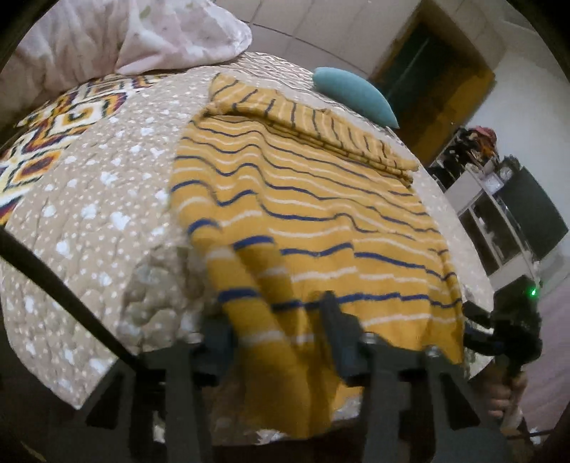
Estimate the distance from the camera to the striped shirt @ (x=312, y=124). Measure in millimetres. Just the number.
313

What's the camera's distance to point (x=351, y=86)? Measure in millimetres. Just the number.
664

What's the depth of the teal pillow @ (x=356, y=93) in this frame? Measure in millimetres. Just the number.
673

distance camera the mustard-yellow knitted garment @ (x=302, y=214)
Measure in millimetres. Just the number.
187

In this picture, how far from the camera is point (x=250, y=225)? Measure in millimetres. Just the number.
142

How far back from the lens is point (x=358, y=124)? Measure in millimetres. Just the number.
559

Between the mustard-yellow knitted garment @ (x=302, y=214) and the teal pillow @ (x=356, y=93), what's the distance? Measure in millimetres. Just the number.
779

